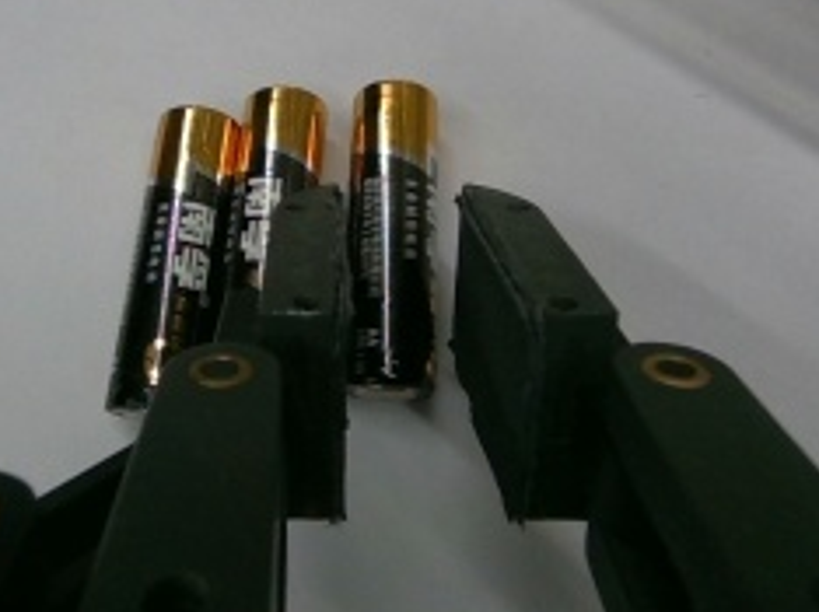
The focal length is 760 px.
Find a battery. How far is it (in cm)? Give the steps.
Location: (393, 110)
Endpoints: (388, 397), (394, 82)
Apparent size = sqrt((394 - 388)^2 + (397 - 82)^2) = 315 px
Real size ≈ 4.4 cm
Depth = focal length * real size / apparent size = 760 * 4.4 / 315 = 10.6 cm
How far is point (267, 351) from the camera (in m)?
0.07
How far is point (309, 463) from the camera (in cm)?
7.6
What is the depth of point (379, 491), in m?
0.11
